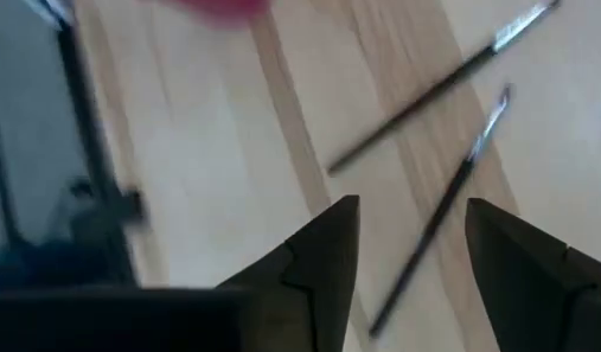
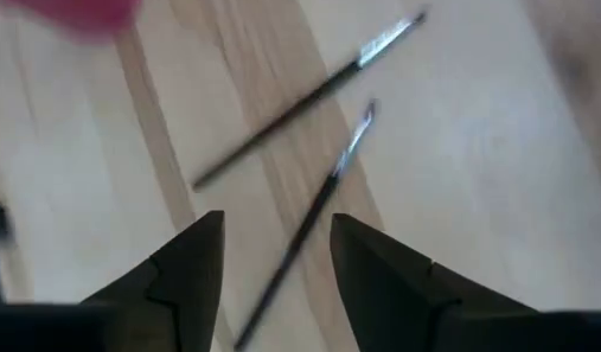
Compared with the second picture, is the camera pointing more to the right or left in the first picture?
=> Left.
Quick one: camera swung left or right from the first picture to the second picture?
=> Right.
